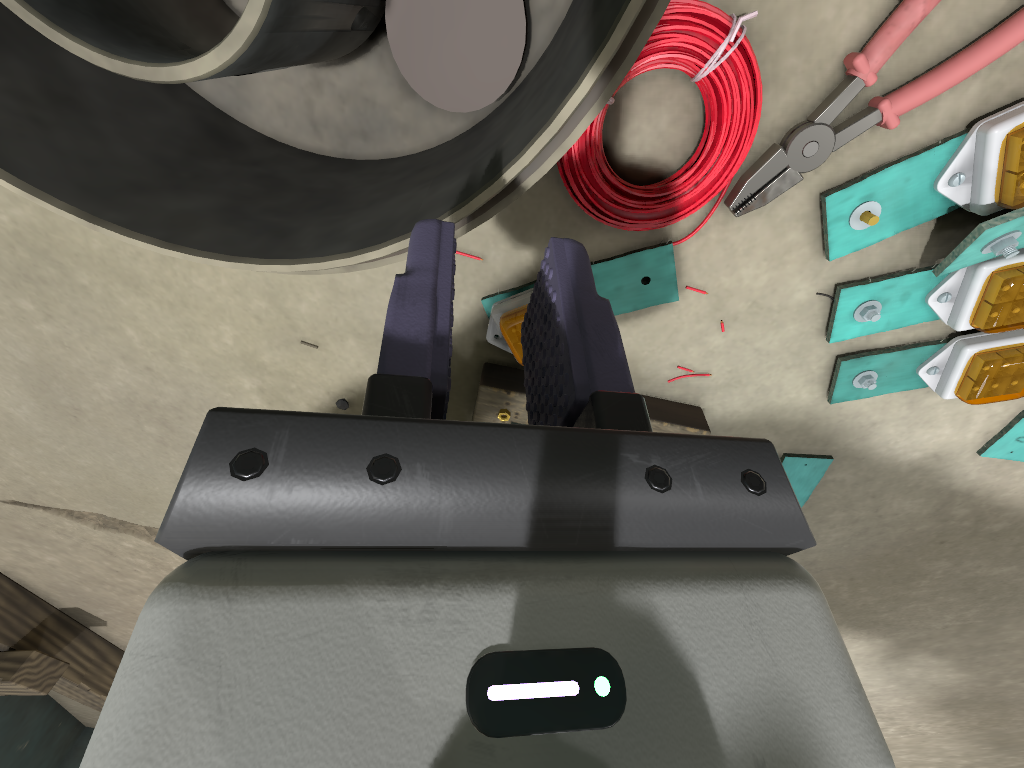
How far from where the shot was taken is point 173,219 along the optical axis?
19.8cm

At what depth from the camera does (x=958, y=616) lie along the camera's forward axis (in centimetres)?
62.1

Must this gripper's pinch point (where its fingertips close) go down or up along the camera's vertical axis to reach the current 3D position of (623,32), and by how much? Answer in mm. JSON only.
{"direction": "up", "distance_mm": 75}

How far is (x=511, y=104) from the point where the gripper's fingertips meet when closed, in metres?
0.155

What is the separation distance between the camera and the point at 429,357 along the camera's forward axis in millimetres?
83

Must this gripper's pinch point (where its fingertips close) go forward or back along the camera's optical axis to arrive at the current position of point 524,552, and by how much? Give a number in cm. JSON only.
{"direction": "back", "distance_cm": 6.6}

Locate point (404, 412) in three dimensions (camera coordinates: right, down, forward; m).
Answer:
(-0.018, 0.005, 0.074)

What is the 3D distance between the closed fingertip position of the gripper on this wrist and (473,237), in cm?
20.4

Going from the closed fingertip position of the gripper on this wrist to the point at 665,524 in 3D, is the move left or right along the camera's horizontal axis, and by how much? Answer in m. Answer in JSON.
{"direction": "right", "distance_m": 0.029}

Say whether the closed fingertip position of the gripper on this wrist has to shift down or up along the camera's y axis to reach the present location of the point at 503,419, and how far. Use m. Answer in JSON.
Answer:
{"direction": "down", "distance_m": 0.061}

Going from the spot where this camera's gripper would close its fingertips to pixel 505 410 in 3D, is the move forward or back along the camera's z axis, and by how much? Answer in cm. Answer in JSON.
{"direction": "forward", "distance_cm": 24.5}

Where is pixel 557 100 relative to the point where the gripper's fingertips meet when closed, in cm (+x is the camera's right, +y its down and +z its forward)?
(2.2, -7.0, 2.4)

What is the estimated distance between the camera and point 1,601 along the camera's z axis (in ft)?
2.505

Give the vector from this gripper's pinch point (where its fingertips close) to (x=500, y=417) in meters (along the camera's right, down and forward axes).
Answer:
(-0.004, 0.059, 0.247)

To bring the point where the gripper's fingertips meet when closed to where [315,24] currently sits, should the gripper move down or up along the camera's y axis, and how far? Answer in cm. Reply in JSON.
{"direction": "up", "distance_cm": 11.6}

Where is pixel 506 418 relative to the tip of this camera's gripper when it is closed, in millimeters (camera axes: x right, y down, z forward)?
(1, 60, 248)

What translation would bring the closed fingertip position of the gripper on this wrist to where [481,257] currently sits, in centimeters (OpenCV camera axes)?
(-1.7, -6.5, 19.7)
